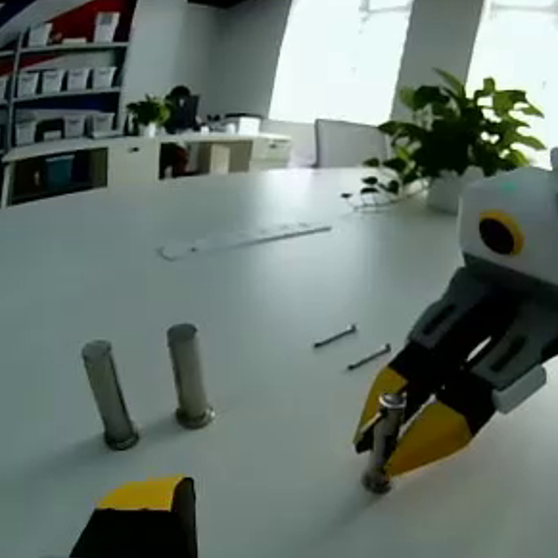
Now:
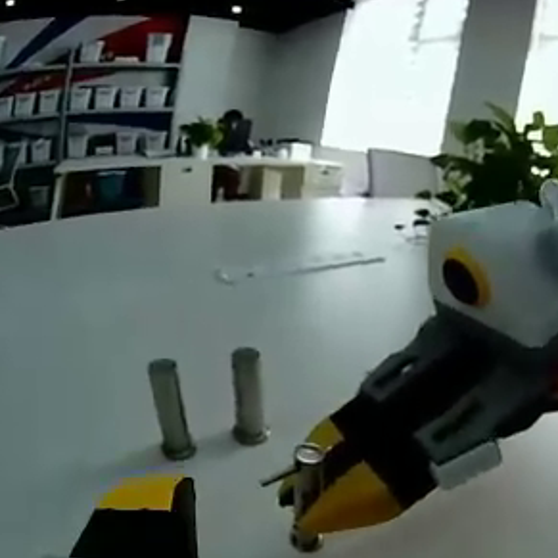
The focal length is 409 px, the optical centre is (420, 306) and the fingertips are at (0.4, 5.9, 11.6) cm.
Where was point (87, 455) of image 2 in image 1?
[32, 452]
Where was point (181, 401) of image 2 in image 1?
[119, 386]
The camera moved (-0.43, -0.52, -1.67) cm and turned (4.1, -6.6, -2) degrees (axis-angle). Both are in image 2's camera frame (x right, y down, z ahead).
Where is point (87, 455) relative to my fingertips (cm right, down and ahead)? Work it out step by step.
Same point in image 1: (32, 452)
Lens distortion: too large to triangulate
Depth by eye ≈ 18.8 cm
Right of the camera ≈ -22.0 cm
Down from the camera ≈ 9.8 cm
Offset = (right, down, depth) − fingertips = (-22.0, 9.8, 18.8) − (0.4, 5.9, 11.6) = (-22.4, 3.9, 7.2) cm
Between the fingers? no
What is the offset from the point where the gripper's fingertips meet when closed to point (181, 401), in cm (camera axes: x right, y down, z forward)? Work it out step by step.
Same point in image 1: (119, 386)
Lens distortion: too large to triangulate
Depth by eye ≈ 21.4 cm
Right of the camera ≈ -14.6 cm
Down from the camera ≈ 5.8 cm
Offset = (right, down, depth) − fingertips = (-14.6, 5.8, 21.4) − (0.4, 5.9, 11.6) = (-15.0, -0.1, 9.8) cm
Between the fingers? no
